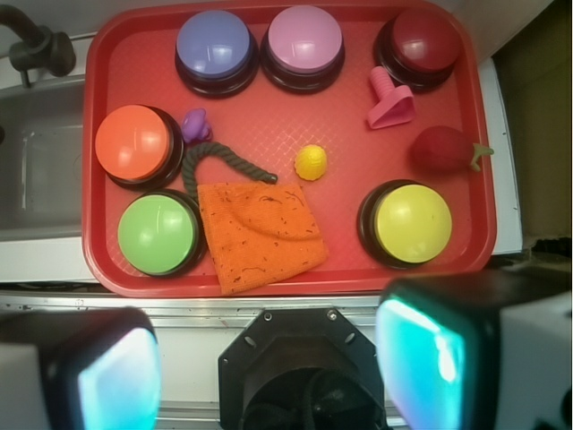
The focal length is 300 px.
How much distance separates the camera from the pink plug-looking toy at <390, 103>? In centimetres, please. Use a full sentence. Looking through the camera, the pink plug-looking toy at <390, 103> is about 27.4cm away.
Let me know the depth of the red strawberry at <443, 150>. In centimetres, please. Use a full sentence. From where the picture was taken, the red strawberry at <443, 150> is about 26.5cm away.
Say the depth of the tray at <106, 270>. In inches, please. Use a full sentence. Seen from the camera, the tray at <106, 270> lies at a depth of 11.2in.
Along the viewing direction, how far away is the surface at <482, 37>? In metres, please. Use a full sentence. From the viewpoint of this photo, the surface at <482, 37> is 0.298m away.
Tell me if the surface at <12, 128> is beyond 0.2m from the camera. yep
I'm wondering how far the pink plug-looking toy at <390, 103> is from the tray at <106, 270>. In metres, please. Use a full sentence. The vector from the tray at <106, 270> to the pink plug-looking toy at <390, 103> has a length of 0.318m.
